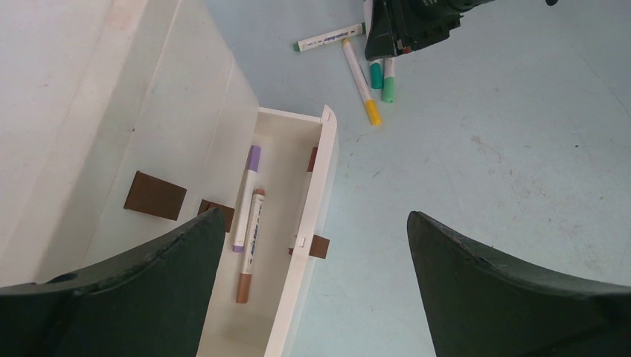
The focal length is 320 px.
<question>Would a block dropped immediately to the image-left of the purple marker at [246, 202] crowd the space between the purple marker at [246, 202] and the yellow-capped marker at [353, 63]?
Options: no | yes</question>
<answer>no</answer>
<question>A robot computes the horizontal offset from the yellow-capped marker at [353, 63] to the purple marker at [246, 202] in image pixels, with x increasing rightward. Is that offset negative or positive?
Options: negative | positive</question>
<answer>negative</answer>
